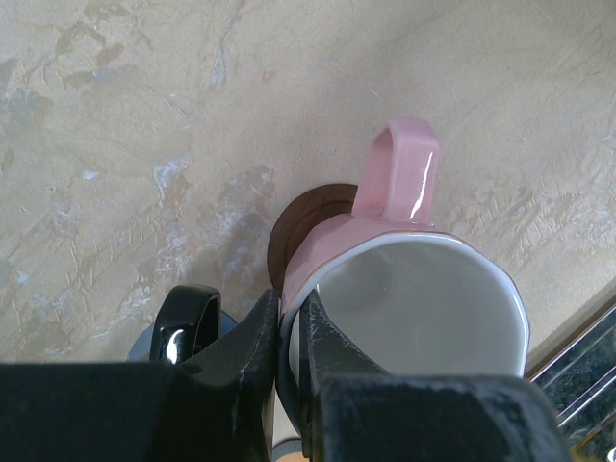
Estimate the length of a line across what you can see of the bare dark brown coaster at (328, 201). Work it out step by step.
Real size ≈ 6.9 cm
Edges: (268, 269), (340, 183)
Size in pixels = sqrt((340 - 268)^2 + (269 - 183)^2) = 112 px
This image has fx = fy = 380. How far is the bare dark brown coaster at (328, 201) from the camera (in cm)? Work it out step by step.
Depth = focal length * real size / size in pixels = 380 * 6.9 / 112 = 23.4 cm
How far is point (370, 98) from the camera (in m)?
0.234
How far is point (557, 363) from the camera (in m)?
0.246
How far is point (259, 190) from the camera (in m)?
0.233
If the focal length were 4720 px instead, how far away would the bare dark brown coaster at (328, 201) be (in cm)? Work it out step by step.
Depth = focal length * real size / size in pixels = 4720 * 6.9 / 112 = 290.8 cm
